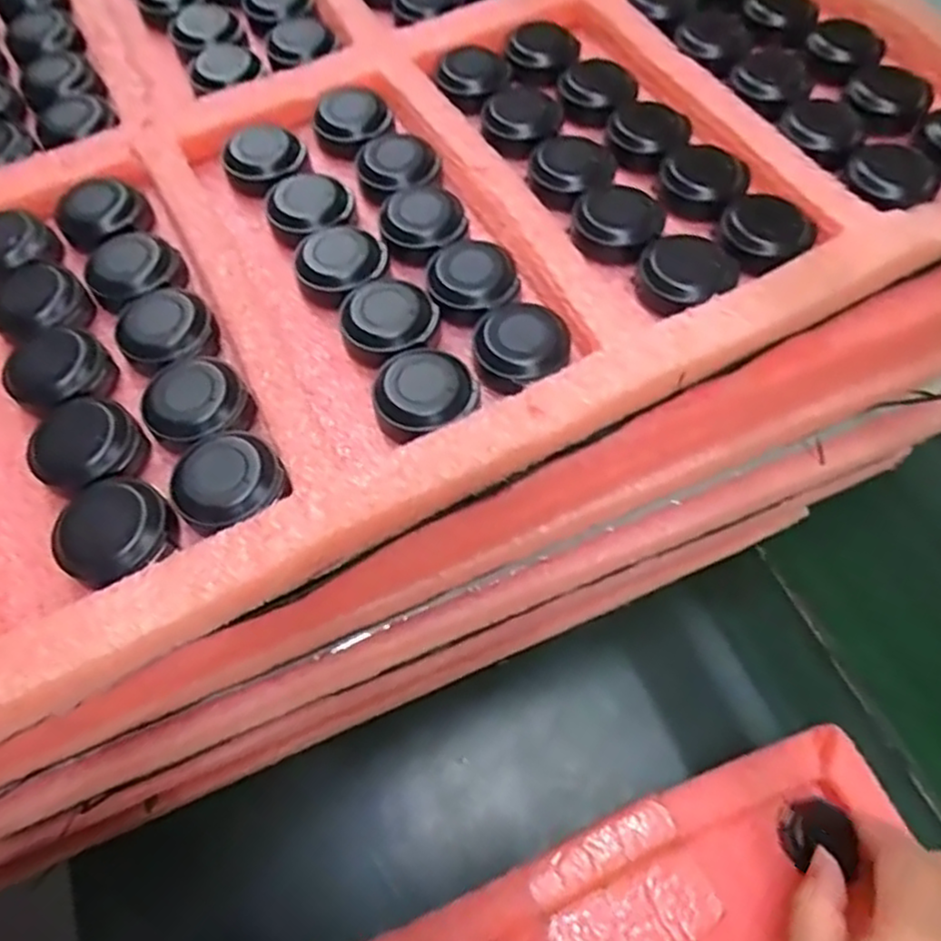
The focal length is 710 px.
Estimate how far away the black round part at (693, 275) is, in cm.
22.9
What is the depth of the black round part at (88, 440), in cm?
19.9
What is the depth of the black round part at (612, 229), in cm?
24.1
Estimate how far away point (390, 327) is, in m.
0.215
